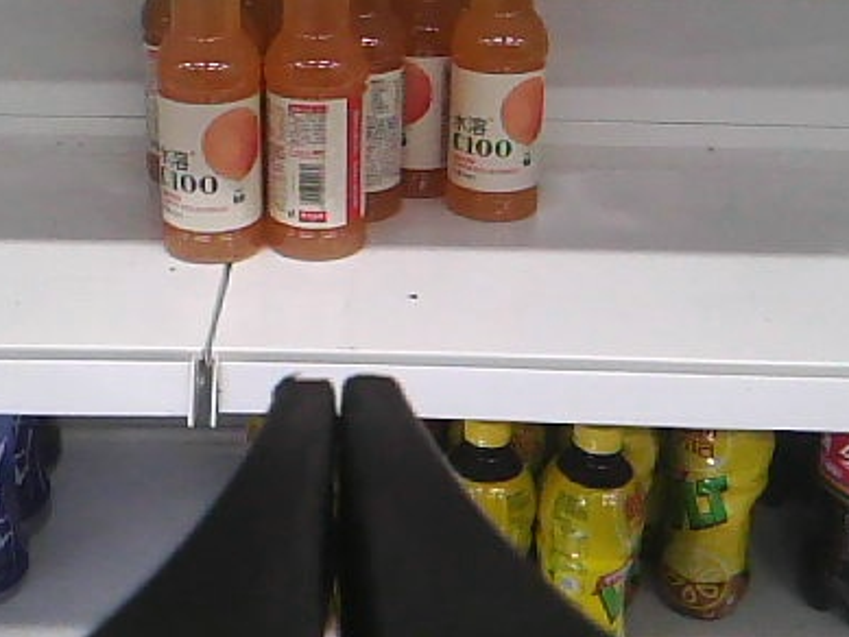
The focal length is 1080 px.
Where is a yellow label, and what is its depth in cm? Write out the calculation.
Pixel: (581, 526)
Opposite edges: (539, 545), (632, 557)
Span in pixels = √((632 − 539)² + (557 − 545)²) = 94 px
Real span ≈ 5.7 cm
Depth = focal length × real span ÷ span in pixels = 1080 × 5.7 ÷ 94 = 65.5 cm
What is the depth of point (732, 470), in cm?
74.4
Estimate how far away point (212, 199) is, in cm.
65.2
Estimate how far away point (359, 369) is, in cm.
56.7
